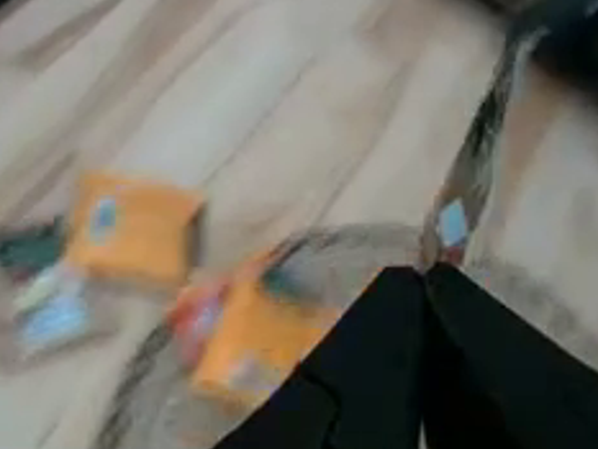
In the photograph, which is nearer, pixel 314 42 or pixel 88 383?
pixel 88 383

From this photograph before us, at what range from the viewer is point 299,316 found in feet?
1.63

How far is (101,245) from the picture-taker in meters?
0.48

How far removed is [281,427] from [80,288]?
41.6 cm

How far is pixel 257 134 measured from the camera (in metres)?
0.55

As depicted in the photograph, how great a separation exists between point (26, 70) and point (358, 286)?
24.3 cm

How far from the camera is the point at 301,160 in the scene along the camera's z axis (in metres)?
0.56

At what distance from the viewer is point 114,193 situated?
1.622ft

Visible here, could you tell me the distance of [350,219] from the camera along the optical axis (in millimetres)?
550

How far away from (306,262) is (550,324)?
0.18 metres

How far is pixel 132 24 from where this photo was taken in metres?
0.56

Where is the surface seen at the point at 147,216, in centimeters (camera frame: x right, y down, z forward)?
(-8.8, -0.5, 49.4)

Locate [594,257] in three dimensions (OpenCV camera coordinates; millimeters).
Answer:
(220, 25, 610)

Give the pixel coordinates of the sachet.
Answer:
[476,168]

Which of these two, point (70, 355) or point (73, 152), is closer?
point (70, 355)

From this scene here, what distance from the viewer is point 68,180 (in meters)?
0.49

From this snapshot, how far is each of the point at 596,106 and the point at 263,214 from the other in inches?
12.84
